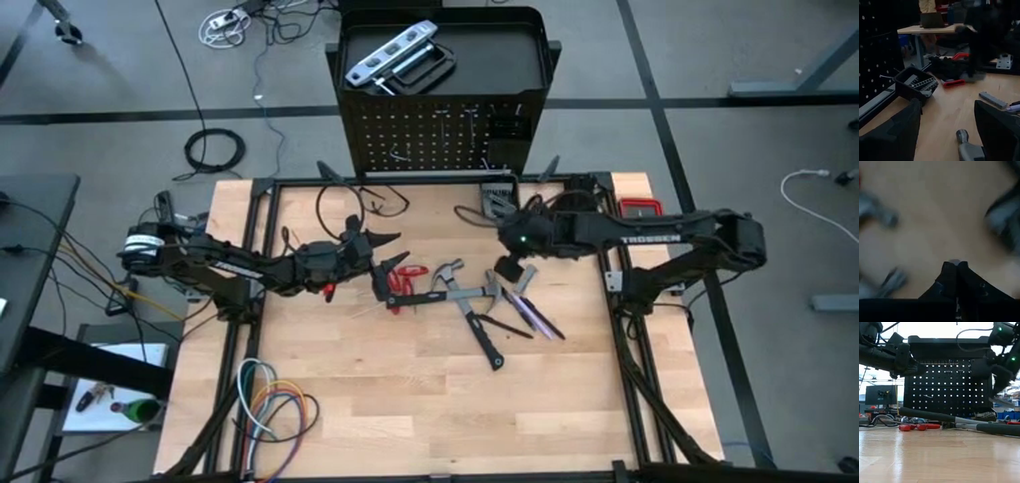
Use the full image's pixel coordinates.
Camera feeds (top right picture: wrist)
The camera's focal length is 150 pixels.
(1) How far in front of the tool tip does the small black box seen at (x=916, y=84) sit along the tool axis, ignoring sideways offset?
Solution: 29.9 centimetres
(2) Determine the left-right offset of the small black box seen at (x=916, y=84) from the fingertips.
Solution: left: 6.2 centimetres
